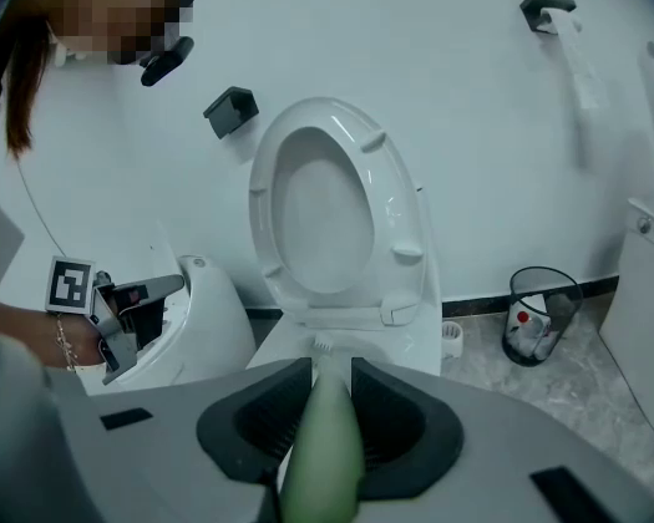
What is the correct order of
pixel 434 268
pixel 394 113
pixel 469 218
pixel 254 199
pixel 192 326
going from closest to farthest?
pixel 434 268, pixel 254 199, pixel 394 113, pixel 469 218, pixel 192 326

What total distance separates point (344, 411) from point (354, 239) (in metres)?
0.317

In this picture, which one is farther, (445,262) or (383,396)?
(445,262)

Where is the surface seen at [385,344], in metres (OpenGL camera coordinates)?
(0.104, -0.148, -0.309)

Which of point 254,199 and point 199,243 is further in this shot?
point 199,243

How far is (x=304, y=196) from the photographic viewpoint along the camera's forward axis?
1.284 feet

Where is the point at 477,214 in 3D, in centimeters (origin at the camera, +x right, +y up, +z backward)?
(49.2, 15.7, -50.9)

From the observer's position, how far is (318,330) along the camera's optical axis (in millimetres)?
399

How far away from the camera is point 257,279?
40.30 inches

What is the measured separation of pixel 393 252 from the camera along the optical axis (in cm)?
29.5

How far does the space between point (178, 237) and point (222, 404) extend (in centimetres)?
149.6

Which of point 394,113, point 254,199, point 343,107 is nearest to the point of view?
point 343,107

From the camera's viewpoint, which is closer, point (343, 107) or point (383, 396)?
point (383, 396)

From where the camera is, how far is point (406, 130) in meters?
0.466

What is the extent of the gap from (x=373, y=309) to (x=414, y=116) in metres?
0.546

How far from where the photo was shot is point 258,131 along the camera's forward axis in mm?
610

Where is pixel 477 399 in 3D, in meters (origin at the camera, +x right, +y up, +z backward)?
(0.056, -0.051, -0.048)

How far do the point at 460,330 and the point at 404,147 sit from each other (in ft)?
2.116

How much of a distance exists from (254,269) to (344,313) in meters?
0.761

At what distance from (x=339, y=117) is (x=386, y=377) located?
1.176ft

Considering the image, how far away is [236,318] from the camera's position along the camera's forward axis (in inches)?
30.59

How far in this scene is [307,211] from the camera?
0.398 meters

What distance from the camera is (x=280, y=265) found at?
407 mm
